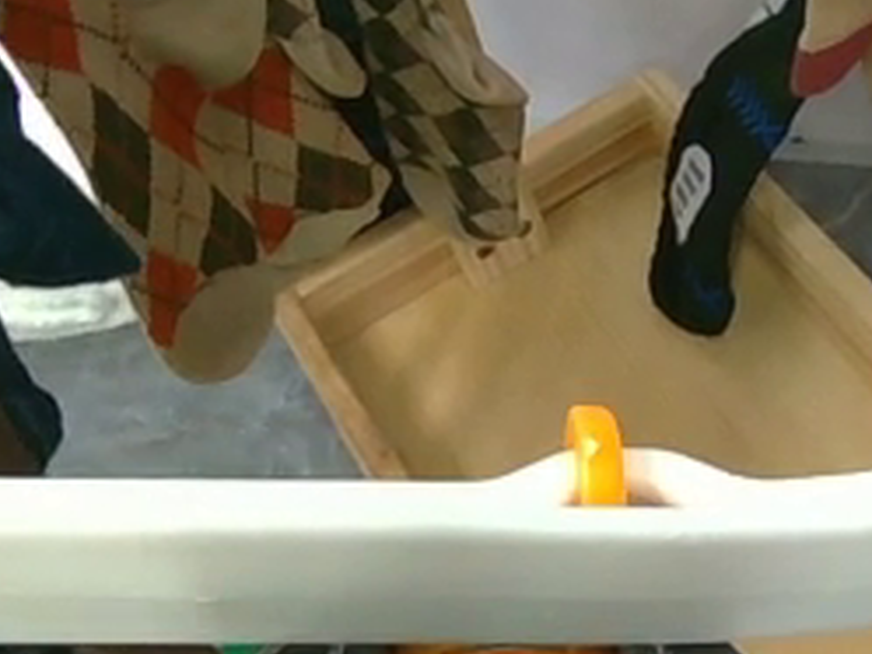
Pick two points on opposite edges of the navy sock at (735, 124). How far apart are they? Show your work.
Real span: about 15.2 cm
Opposite edges: (671, 321), (771, 15)
Apparent span = sqrt((771 - 671)^2 + (321 - 15)^2) = 322 px
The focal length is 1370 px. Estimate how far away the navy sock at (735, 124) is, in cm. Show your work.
Distance = focal length * real span / apparent span = 1370 * 15.2 / 322 = 64.7 cm
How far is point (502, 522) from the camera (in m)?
0.10
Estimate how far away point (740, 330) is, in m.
0.67
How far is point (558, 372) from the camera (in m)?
0.68
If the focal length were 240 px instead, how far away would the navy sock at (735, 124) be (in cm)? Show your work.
Distance = focal length * real span / apparent span = 240 * 15.2 / 322 = 11.3 cm
